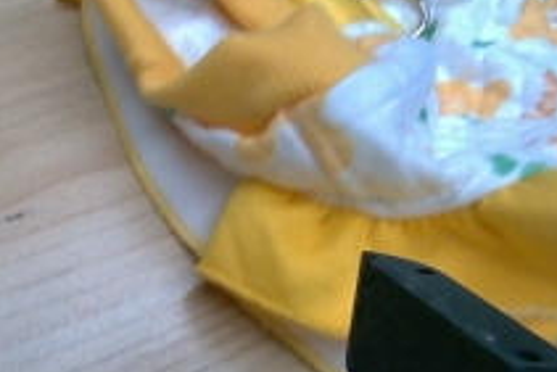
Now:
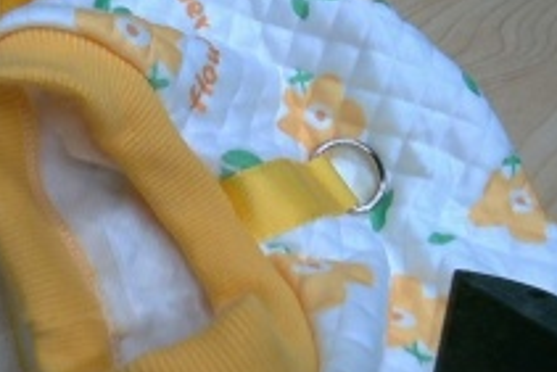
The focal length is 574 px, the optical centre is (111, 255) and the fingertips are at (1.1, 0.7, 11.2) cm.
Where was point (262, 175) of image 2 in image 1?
out of view
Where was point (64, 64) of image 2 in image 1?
out of view
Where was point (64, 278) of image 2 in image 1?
[158, 41]
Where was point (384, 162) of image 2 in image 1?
out of view
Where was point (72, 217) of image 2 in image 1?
[160, 26]
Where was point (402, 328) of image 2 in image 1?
[454, 107]
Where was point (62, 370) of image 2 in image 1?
[162, 83]
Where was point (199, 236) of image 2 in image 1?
[267, 21]
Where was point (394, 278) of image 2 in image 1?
[443, 82]
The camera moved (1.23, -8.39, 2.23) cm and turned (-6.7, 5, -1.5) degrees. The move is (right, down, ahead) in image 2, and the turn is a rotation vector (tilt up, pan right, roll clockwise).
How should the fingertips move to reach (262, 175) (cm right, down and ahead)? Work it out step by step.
Match in image 1: out of view, so can't triangulate
Depth ≈ 15.0 cm
Right of the camera = (x - centre x) × depth / focal length = (262 - 111) × 15.0 / 574 = 3.9 cm
Down from the camera = (y - centre y) × depth / focal length = (175 - 255) × 15.0 / 574 = -2.1 cm
From the fingertips = (right, down, depth) - fingertips = (3.9, -2.1, 15.0) - (1.1, 0.7, 11.2) = (2.8, -2.8, 3.8) cm
Between the fingers? no
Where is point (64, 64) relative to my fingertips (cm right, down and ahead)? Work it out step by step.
Match in image 1: out of view, so can't triangulate
Depth ≈ 13.0 cm
Right of the camera = (x - centre x) × depth / focal length = (64 - 111) × 13.0 / 574 = -1.1 cm
Down from the camera = (y - centre y) × depth / focal length = (64 - 255) × 13.0 / 574 = -4.3 cm
From the fingertips = (right, down, depth) - fingertips = (-1.1, -4.3, 13.0) - (1.1, 0.7, 11.2) = (-2.2, -5.0, 1.8) cm
Between the fingers? no
